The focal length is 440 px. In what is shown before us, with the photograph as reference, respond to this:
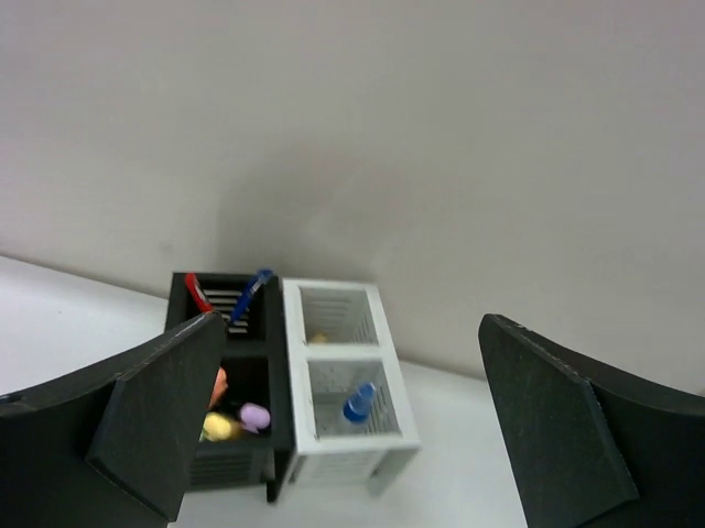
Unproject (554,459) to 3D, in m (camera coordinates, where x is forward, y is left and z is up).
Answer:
(0.094, -0.045, -0.043)

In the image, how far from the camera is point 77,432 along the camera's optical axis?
2.87 inches

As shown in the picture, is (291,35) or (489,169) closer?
(291,35)

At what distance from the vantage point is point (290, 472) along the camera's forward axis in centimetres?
36.9

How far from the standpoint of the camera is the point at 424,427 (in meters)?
0.526

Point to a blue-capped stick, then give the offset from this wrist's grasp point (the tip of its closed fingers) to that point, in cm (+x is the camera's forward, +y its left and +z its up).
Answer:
[358,402], offset (22.7, -0.9, -10.0)

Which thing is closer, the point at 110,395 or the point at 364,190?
the point at 110,395

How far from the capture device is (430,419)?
53.6cm

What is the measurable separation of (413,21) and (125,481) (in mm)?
348

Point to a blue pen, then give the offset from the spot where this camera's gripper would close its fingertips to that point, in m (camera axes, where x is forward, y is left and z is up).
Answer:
(251, 295), offset (0.303, 0.101, -0.014)

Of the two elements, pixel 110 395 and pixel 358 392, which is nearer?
pixel 110 395

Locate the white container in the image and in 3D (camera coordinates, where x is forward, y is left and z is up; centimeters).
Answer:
[292, 362], at (39.7, 5.1, -9.2)

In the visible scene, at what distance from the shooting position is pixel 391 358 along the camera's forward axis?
0.429 m

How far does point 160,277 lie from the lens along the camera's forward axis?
55.4 cm

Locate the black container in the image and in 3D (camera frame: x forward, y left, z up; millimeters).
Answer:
(272,378), at (380, 66, -102)

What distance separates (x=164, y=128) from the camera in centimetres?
41.6

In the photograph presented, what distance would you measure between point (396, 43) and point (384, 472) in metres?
0.389

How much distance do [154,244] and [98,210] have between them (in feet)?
0.233

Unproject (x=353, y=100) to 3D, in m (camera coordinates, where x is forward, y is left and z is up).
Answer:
(0.377, -0.004, 0.141)

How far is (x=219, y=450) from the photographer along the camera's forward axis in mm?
327

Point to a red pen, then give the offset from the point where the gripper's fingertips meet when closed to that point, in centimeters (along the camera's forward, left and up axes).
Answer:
[196, 293], offset (28.2, 15.1, -1.0)

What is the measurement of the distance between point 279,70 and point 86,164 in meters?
0.243
